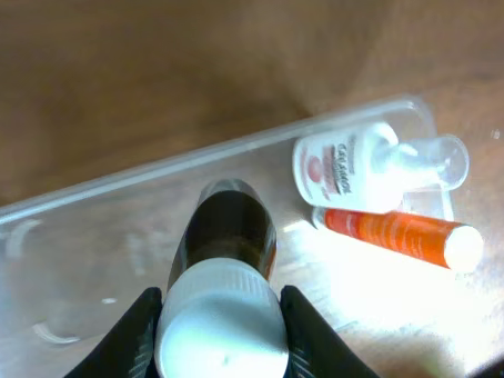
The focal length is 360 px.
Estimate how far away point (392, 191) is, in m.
0.224
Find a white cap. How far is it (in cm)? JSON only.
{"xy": [220, 339], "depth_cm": 7.8}
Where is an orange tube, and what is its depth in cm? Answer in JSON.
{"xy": [442, 242], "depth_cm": 20.0}
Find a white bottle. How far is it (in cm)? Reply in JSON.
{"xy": [359, 168], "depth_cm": 23.2}
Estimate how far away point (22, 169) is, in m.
0.268
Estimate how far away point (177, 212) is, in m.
0.296
